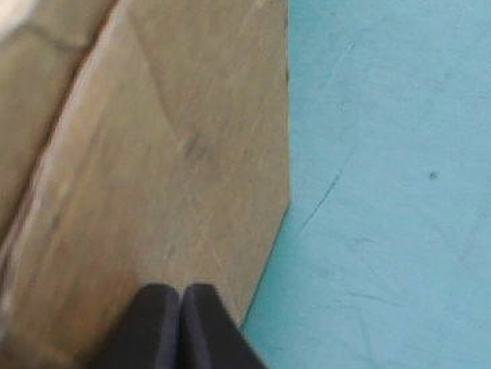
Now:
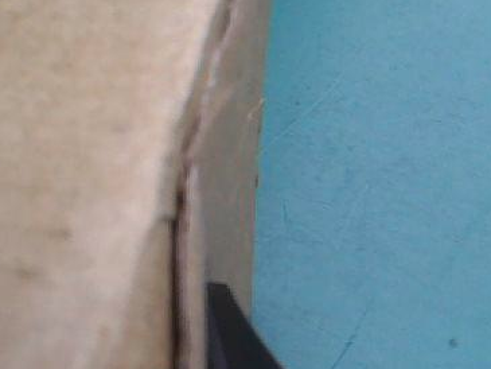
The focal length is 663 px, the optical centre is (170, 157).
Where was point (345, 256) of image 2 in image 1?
[329, 109]
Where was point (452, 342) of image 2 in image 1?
[432, 175]
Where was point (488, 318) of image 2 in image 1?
[467, 152]
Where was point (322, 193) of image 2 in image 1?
[306, 55]
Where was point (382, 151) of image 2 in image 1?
[364, 13]
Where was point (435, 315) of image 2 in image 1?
[415, 153]
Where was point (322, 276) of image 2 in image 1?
[307, 128]
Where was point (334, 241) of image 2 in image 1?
[319, 97]
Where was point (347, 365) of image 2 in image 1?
[332, 202]
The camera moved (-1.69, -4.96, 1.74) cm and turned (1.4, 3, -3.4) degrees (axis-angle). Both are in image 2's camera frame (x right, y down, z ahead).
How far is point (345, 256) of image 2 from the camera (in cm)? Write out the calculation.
Same point in image 1: (329, 109)
Lens distortion: small
Corrected for the turn = (329, 109) rotated by (-1.4, -3, 3.4) degrees = (295, 134)
Disparity in y = 134 - 256 = -122 px
Pixels from centre = 134 - 157 = -23 px
Depth = (focal length × move down - pixels from centre × move ahead) / disparity = (663 × (-4.96) - (-23) × 1.74) / (-122) = (-3288.48 - (-40.02)) / (-122) = -3248.46 / (-122) = 26.6 cm
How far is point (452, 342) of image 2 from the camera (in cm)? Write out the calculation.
Same point in image 1: (432, 175)
Lens distortion: small
Corrected for the turn = (432, 175) rotated by (-1.4, -3, 3.4) degrees = (391, 205)
Disparity in y = 205 - 342 = -137 px
Pixels from centre = 205 - 157 = 48 px
Depth = (focal length × move down - pixels from centre × move ahead) / disparity = (663 × (-4.96) - 48 × 1.74) / (-137) = (-3288.48 - 83.52) / (-137) = -3372 / (-137) = 24.6 cm
